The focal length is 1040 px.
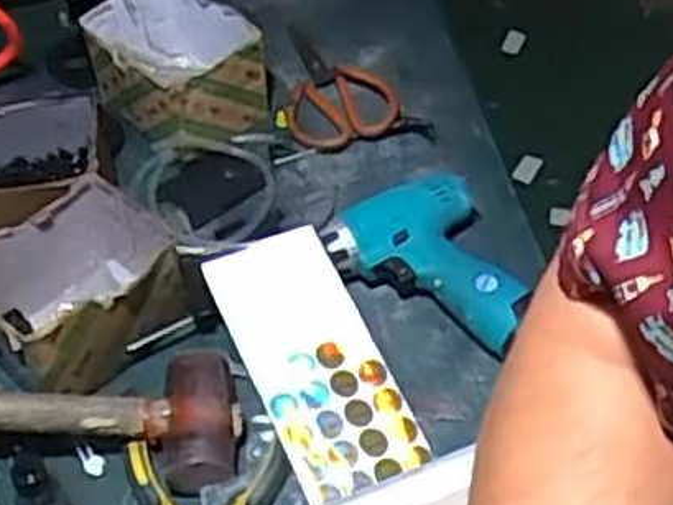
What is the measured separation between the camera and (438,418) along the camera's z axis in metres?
0.782

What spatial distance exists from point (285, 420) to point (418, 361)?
0.129 m

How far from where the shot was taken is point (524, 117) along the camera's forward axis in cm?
207.0

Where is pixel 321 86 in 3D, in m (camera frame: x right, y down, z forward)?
(-0.015, -0.164, 1.025)

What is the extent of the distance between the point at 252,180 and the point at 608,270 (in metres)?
0.646

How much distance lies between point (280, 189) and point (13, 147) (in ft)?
0.770

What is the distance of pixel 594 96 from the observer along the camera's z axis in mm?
2293

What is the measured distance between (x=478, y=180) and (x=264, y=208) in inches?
7.68

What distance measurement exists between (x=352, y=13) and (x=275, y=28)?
87 mm

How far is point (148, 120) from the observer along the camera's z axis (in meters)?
0.951

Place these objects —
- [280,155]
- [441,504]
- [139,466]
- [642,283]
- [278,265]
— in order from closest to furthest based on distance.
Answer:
1. [642,283]
2. [441,504]
3. [139,466]
4. [278,265]
5. [280,155]

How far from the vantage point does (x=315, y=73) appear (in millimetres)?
1037

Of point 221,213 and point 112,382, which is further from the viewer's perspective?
point 221,213

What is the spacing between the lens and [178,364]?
764mm

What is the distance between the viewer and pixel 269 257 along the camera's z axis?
2.767ft

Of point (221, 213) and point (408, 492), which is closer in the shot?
point (408, 492)

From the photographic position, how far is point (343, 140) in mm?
975

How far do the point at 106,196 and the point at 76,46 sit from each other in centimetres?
30.0

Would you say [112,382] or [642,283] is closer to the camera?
[642,283]

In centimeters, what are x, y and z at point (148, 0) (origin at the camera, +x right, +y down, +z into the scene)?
(-17.6, -23.6, 97.2)

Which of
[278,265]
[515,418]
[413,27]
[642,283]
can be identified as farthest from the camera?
[413,27]

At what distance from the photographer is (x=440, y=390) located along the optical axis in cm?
80.3

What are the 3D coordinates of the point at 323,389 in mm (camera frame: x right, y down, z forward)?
(-10, 101, 768)
